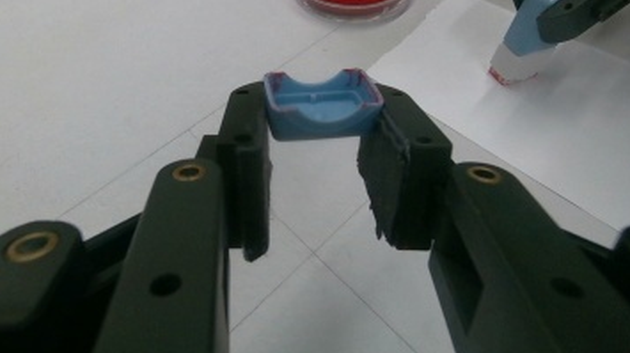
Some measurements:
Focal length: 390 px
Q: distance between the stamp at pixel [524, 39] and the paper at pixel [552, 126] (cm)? Around 4.6 centimetres.
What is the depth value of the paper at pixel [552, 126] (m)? Maybe 0.191 metres.
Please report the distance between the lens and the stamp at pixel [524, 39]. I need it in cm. Approximately 18.4 centimetres.
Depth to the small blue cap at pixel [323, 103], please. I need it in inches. Depth: 4.3 inches.
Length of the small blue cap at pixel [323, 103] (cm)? Around 3.1 centimetres, longest side.
